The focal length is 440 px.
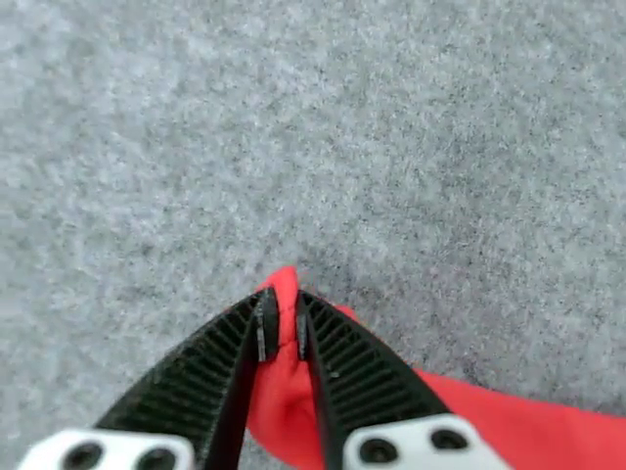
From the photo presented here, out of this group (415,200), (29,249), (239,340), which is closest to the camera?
(239,340)

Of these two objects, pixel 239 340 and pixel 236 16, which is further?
pixel 236 16

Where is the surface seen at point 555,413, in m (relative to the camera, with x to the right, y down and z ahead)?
(0.082, 0.059, 0.144)

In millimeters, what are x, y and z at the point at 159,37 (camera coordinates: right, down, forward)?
(-46, -61, 143)

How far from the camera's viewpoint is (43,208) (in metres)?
0.133

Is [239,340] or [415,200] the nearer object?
[239,340]

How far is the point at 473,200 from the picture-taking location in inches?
6.29

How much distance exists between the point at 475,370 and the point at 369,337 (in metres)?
0.070

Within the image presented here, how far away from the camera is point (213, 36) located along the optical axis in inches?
5.78

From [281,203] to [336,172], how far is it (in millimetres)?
22

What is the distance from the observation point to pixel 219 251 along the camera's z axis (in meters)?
0.142

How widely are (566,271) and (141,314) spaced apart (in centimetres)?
14.9

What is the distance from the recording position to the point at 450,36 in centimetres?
16.3

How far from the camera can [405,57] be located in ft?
0.522

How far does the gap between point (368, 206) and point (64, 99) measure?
4.00 inches

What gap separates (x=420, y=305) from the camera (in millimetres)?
153

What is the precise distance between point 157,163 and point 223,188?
0.022 metres

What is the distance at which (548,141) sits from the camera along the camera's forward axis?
16.8cm

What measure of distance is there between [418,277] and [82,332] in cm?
10.8

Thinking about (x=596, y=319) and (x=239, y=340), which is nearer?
(x=239, y=340)

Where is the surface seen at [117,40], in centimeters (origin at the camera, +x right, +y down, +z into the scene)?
(-5.8, -5.9, 14.1)

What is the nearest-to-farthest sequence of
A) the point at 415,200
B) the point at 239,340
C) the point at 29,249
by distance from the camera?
the point at 239,340
the point at 29,249
the point at 415,200

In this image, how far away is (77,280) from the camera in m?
0.133
